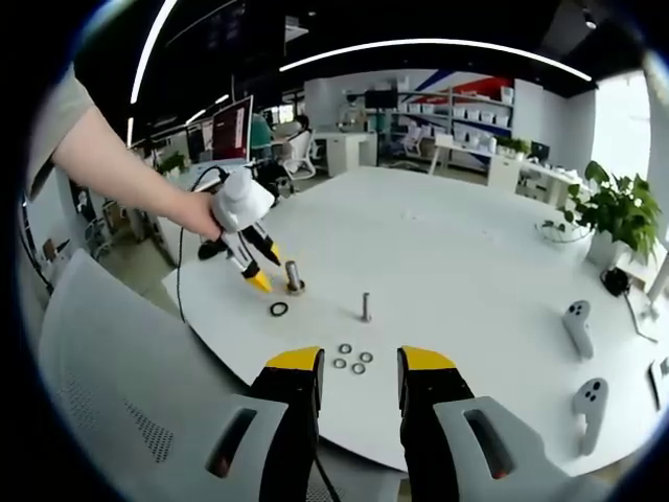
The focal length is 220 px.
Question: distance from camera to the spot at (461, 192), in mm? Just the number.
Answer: 839

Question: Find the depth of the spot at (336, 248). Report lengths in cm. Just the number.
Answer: 52

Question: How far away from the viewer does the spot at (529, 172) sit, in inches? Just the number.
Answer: 119

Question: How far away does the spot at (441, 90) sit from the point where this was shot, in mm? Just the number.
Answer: 3823

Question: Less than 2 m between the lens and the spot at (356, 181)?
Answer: yes

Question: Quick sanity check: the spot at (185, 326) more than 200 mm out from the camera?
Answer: yes

